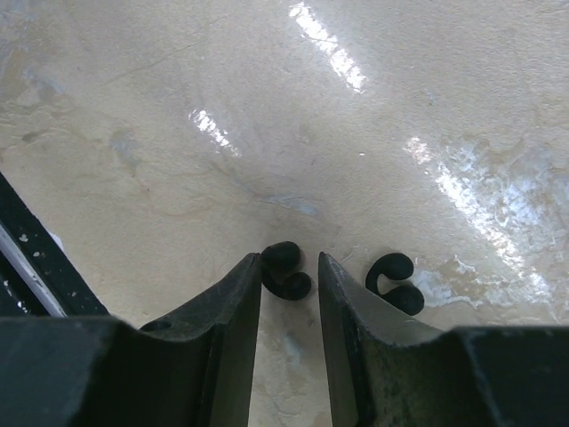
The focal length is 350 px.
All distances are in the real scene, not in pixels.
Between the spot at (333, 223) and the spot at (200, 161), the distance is 0.071m.
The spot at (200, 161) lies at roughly 0.169m from the camera.
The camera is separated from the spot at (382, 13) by 0.144m.
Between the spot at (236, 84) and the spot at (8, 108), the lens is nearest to the spot at (236, 84).
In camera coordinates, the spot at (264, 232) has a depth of 0.165m.
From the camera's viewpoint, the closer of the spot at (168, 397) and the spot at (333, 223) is the spot at (168, 397).
